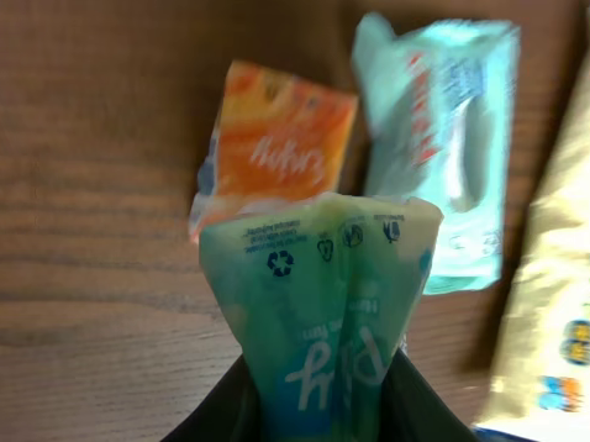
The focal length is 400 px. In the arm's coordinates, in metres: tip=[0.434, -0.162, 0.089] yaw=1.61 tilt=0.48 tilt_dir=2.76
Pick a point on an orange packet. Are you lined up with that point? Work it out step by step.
Orange packet: at (279, 153)
Spot straight below the gripper: (311, 362)
Offset right in the image ≈ -0.001 m
Offset up in the image ≈ 0.057 m
Image right, in the arm's axes = (cos(yaw), sin(yaw)) = (cos(1.61), sin(1.61)) = (-0.039, 0.999)
Image up, in the arm's axes = (-sin(yaw), cos(yaw)) = (-0.999, -0.039)
Move = offset right × image right + offset up × image up = -0.001 × (-0.039, 0.999) + 0.057 × (-0.999, -0.039) = (-0.057, -0.003) m
Goal = tip + move = (0.434, -0.162) + (-0.057, -0.003) = (0.377, -0.165) m
Length of the move = √((-0.057)² + (-0.003)²) = 0.057 m
Lined up (within 0.02 m)? 0.057 ≥ 0.02, so no
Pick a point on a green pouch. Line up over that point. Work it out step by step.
Green pouch: at (319, 294)
Spot straight below the gripper: (311, 362)
Offset right in the image ≈ -0.004 m
Offset up in the image ≈ 0.021 m
Image right, in the arm's axes = (cos(yaw), sin(yaw)) = (cos(1.61), sin(1.61)) = (-0.039, 0.999)
Image up, in the arm's axes = (-sin(yaw), cos(yaw)) = (-0.999, -0.039)
Move = offset right × image right + offset up × image up = -0.004 × (-0.039, 0.999) + 0.021 × (-0.999, -0.039) = (-0.021, -0.005) m
Goal = tip + move = (0.434, -0.162) + (-0.021, -0.005) = (0.413, -0.167) m
Length of the move = √((-0.021)² + (-0.005)²) = 0.022 m
Already lined up (within 0.02 m)? 0.022 ≥ 0.02, so no
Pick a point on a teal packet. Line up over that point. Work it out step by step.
Teal packet: at (448, 133)
Spot straight below the gripper: (311, 362)
Offset right in the image ≈ 0.062 m
Offset up in the image ≈ 0.066 m
Image right, in the arm's axes = (cos(yaw), sin(yaw)) = (cos(1.61), sin(1.61)) = (-0.039, 0.999)
Image up, in the arm's axes = (-sin(yaw), cos(yaw)) = (-0.999, -0.039)
Move = offset right × image right + offset up × image up = 0.062 × (-0.039, 0.999) + 0.066 × (-0.999, -0.039) = (-0.068, 0.059) m
Goal = tip + move = (0.434, -0.162) + (-0.068, 0.059) = (0.366, -0.103) m
Length of the move = √((-0.068)² + 0.059²) = 0.090 m
Already lined up (within 0.02 m)? 0.090 ≥ 0.02, so no
